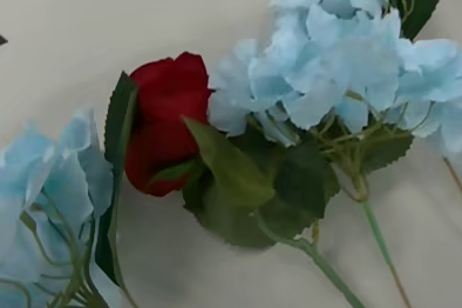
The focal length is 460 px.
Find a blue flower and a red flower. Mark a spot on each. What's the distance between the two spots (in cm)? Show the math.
Blue flower: at (47, 206), depth ≈ 19.9 cm
Red flower: at (160, 133), depth ≈ 25.9 cm
Gap across the image ≈ 4.5 cm
Depth gap = 25.9 − 19.9 = 6.0 cm
Total distance = √(gap across the image² + depth gap²) = √(4.5² + 6.0²) = 7.5 cm
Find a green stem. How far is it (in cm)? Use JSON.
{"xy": [305, 246], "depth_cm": 31.1}
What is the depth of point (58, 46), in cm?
33.4
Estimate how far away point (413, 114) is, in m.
0.28
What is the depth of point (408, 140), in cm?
31.2
